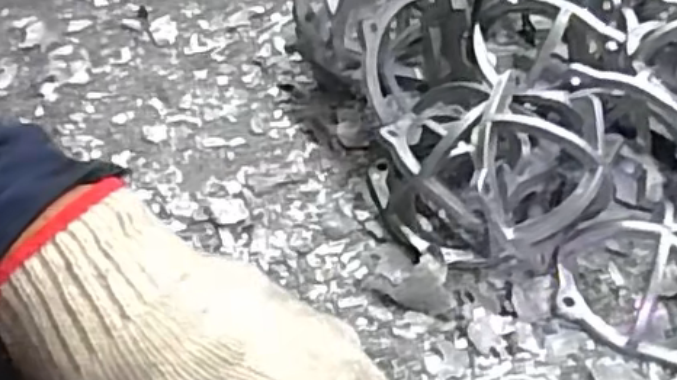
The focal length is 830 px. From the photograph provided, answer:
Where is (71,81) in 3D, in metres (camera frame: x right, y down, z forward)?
(-0.161, -0.066, 0.504)

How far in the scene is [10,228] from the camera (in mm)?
304

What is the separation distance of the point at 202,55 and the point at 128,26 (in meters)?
0.058

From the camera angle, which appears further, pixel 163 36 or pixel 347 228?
pixel 163 36

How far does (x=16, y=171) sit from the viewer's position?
320 millimetres

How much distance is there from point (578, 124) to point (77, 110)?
0.937 ft

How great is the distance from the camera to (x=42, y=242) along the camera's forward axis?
0.302m

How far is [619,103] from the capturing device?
448 millimetres

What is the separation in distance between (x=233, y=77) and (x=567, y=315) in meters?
0.246

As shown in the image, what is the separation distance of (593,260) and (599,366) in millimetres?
59

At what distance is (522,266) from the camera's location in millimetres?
413

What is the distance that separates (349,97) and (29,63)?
0.199m

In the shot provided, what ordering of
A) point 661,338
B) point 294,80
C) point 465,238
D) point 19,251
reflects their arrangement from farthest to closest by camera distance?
1. point 294,80
2. point 465,238
3. point 661,338
4. point 19,251

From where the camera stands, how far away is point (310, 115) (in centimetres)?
48.9

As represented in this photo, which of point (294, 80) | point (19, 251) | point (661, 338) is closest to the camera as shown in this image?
point (19, 251)

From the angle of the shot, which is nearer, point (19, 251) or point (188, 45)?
point (19, 251)

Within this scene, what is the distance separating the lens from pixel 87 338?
29.4cm

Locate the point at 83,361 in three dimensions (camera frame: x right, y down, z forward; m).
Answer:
(-0.089, 0.060, 0.293)

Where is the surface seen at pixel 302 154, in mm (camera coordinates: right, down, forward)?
(-20, -20, 469)

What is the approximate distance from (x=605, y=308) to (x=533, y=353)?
4.6 centimetres

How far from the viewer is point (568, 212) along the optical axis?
1.250 ft

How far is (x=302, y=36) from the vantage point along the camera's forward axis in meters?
0.466
